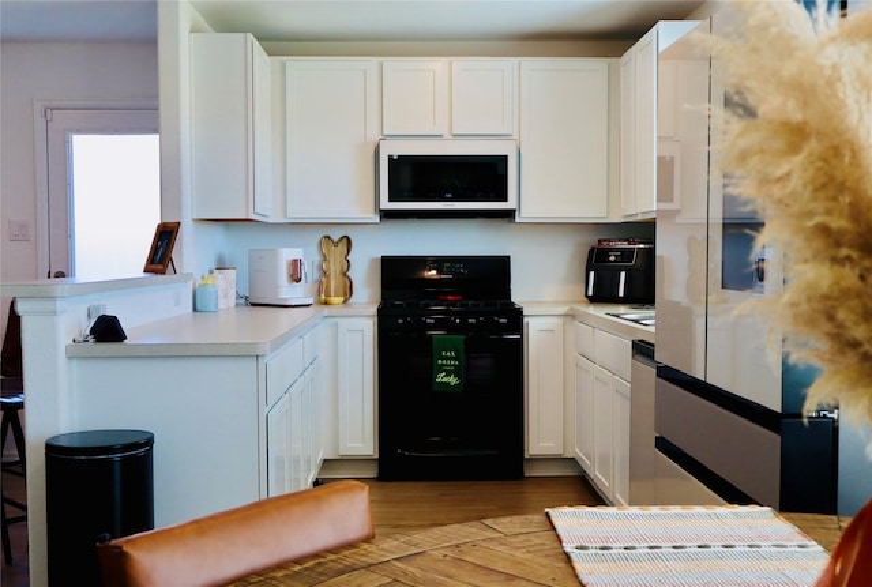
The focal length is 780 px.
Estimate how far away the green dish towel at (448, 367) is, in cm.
399.0
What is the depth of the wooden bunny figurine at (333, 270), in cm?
455.1
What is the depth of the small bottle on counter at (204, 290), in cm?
377.5
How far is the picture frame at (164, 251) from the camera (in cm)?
335.7
